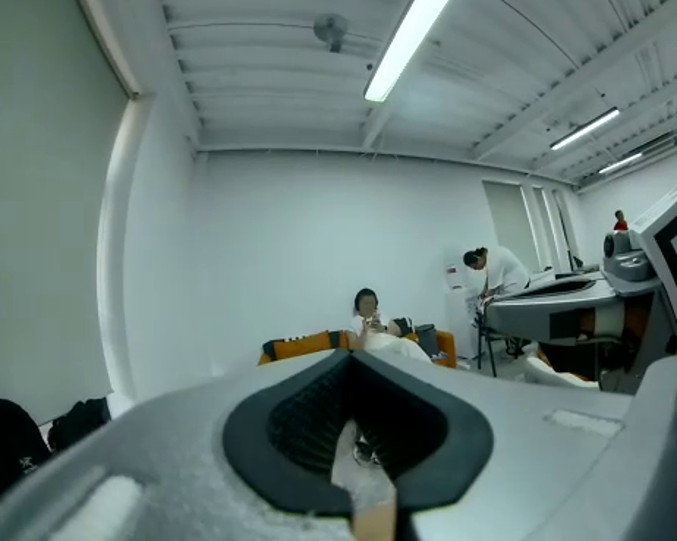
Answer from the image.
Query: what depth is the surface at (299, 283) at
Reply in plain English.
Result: Along the camera's viewing axis, the surface at (299, 283) is 226.6 cm out.
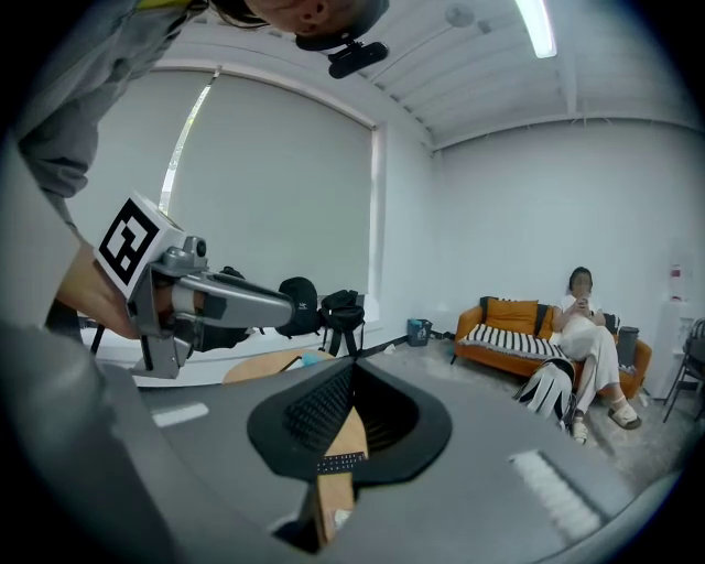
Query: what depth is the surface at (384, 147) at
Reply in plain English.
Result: Along the camera's viewing axis, the surface at (384, 147) is 152.7 cm out.
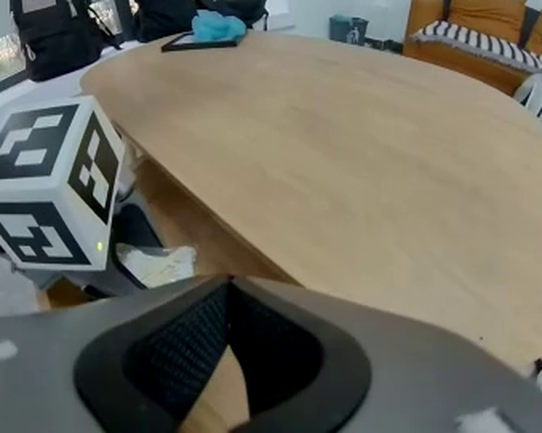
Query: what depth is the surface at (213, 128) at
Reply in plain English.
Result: Along the camera's viewing axis, the surface at (213, 128) is 25.1 cm out.
